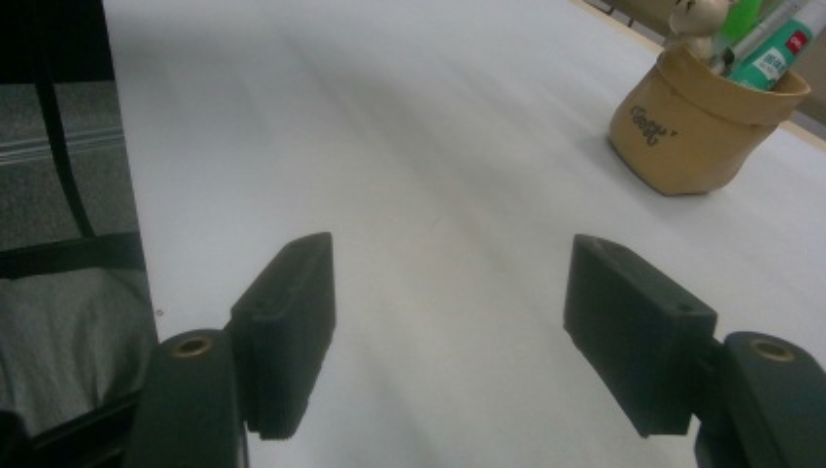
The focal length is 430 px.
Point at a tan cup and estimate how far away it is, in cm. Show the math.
Location: (692, 121)
Edges: (655, 67), (748, 153)
Span in pixels = √((748 - 655)² + (153 - 67)²) = 127 px
True span ≈ 7.4 cm
Depth = focal length × true span / span in pixels = 430 × 7.4 / 127 = 25.1 cm
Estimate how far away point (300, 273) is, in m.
0.079
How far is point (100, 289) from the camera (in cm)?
31.3
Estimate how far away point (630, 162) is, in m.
0.284
